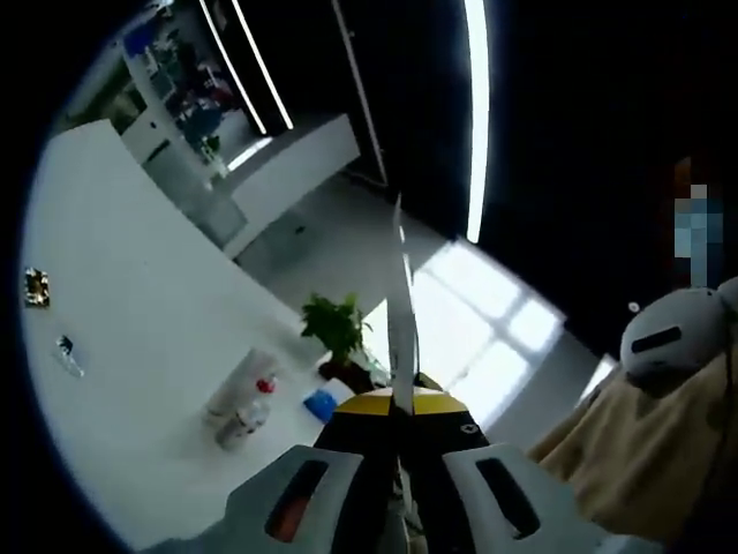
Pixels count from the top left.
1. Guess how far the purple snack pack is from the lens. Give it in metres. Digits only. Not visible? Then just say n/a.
n/a
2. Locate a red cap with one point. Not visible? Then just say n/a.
[265, 386]
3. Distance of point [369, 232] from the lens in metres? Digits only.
3.05
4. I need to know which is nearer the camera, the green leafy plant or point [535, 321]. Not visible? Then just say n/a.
green leafy plant
